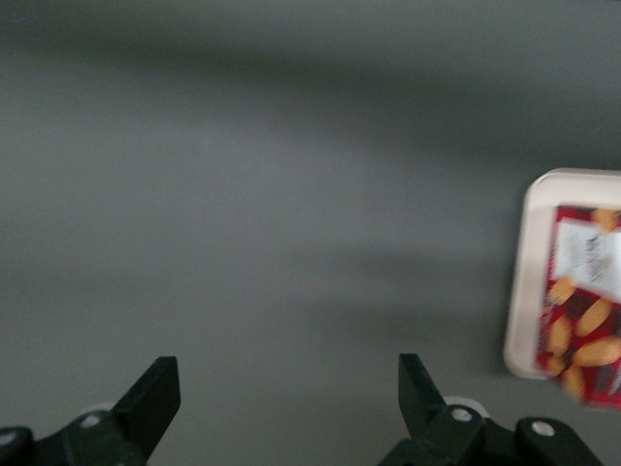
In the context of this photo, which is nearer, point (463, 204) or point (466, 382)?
point (463, 204)

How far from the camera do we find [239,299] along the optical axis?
0.499 metres

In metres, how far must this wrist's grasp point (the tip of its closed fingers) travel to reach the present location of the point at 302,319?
0.341

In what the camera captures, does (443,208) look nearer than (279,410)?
Yes

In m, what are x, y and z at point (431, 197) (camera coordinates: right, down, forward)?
(0.149, -0.051, 0.474)

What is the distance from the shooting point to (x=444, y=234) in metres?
0.480

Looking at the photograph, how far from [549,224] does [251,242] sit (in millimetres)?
378

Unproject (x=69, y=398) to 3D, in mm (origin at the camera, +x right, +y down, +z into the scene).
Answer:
(-344, 226, 527)

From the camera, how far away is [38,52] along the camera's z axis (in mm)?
467

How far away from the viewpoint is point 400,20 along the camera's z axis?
0.448 metres

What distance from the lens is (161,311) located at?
19.87 inches

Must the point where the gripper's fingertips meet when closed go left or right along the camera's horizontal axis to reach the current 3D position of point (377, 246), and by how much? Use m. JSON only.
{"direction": "right", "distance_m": 0.095}

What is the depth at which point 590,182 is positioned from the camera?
0.462 meters

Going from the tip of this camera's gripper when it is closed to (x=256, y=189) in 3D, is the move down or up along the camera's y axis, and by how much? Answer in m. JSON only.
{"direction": "up", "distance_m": 0.114}

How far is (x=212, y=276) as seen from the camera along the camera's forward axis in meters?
0.496

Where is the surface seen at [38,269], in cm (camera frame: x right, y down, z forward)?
(-37.0, 4.2, 50.3)

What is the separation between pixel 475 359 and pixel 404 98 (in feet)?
1.154

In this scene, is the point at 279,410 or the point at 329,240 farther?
the point at 279,410

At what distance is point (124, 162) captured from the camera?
1.576 ft

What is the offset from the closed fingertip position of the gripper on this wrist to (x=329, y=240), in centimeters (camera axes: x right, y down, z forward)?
(3.3, -5.0, 32.1)

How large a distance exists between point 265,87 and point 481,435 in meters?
0.448

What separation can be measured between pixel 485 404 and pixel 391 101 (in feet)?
1.376

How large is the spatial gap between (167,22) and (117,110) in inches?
4.86

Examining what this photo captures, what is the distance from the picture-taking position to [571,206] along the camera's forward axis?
44.5 centimetres

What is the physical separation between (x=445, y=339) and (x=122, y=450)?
47.5 cm
